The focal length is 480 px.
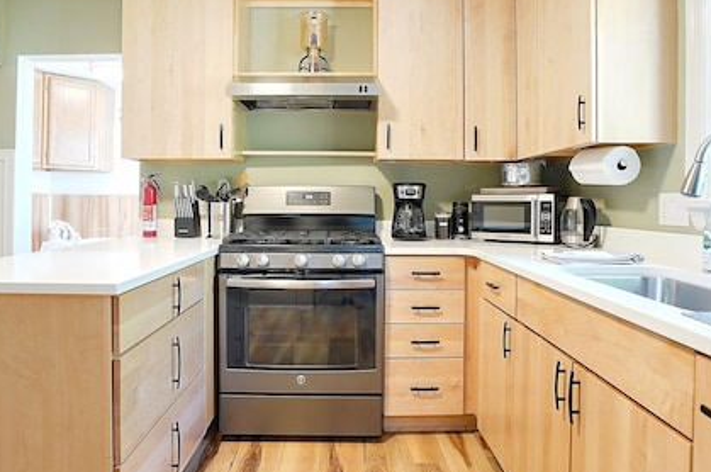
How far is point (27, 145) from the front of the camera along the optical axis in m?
2.93

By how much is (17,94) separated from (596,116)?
10.4 ft

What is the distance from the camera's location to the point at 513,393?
70.8 inches

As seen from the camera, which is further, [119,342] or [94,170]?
[94,170]

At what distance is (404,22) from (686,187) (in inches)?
70.8

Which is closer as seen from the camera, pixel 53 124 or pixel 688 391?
pixel 688 391

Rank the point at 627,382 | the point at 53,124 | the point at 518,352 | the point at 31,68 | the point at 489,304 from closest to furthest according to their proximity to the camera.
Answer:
the point at 627,382
the point at 518,352
the point at 489,304
the point at 31,68
the point at 53,124

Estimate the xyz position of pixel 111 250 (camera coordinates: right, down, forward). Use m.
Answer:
(-0.98, 0.05, 1.91)

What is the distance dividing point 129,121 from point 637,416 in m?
2.48

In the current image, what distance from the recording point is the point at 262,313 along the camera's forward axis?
2.22 metres

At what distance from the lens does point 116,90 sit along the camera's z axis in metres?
4.32

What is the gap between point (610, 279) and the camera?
1.66 m

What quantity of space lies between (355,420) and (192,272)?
101 cm

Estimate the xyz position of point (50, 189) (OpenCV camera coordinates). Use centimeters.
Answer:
(-261, -41, 404)

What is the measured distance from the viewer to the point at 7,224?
9.39 ft

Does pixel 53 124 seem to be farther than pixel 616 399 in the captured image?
Yes

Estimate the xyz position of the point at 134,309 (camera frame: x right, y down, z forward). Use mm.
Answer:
(-621, 204, 1358)

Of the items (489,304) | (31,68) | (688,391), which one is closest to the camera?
(688,391)

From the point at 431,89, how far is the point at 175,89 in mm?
1353

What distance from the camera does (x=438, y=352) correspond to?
2319 mm

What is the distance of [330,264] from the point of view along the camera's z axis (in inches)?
87.1

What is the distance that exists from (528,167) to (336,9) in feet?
4.75

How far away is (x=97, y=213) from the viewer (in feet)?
14.1
